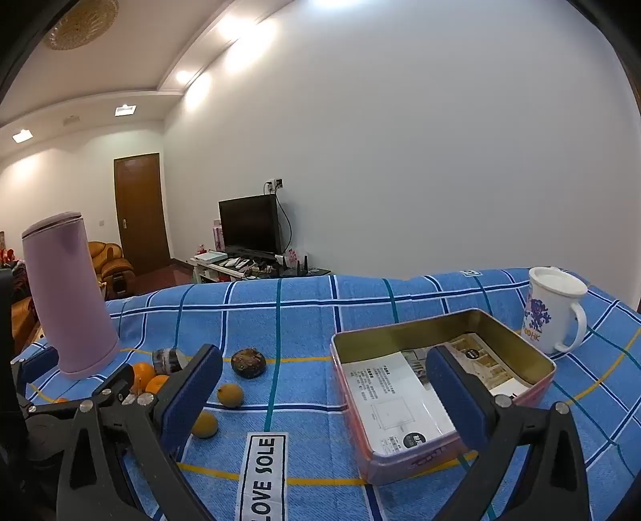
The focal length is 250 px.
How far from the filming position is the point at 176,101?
2.675 metres

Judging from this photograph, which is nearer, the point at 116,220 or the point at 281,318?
the point at 281,318

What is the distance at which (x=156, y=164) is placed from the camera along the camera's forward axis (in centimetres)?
334.1

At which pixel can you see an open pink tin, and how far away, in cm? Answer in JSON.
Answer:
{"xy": [401, 461], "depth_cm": 11.6}

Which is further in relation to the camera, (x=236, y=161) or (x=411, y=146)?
(x=236, y=161)

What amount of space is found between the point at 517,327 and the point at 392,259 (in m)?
1.103

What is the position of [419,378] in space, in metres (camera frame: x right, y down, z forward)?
(0.102, 0.110, 0.233)

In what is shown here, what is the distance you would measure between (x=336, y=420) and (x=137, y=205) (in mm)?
4647

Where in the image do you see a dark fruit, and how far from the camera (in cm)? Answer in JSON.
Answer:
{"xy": [248, 362], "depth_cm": 25.4}

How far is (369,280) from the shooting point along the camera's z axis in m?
0.360

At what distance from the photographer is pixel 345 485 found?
0.426 ft

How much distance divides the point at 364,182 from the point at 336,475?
1.406 meters

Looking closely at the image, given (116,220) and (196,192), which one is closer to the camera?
(196,192)

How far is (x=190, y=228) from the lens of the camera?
10.139ft

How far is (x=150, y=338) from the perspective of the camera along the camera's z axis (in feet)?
1.011

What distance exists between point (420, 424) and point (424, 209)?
1191mm

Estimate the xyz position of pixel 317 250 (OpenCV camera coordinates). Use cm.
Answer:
(-4.1, -17.8, 170.6)

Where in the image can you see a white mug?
[554, 308]

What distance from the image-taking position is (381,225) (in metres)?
1.357

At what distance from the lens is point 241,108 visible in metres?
1.812
